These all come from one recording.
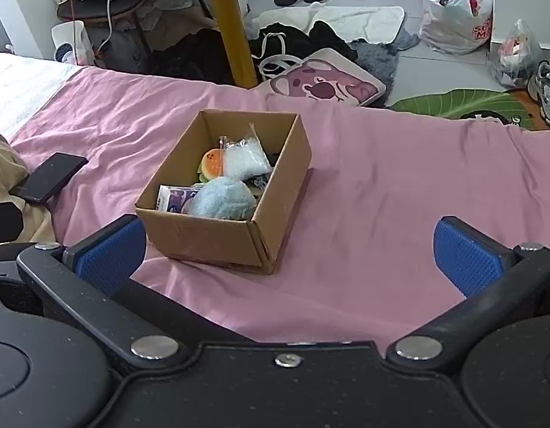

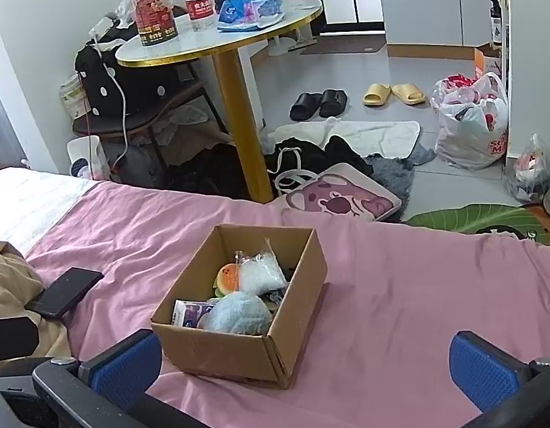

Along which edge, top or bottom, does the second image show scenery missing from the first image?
Top

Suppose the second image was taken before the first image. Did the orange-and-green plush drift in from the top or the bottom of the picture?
The bottom

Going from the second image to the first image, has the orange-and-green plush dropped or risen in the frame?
Risen

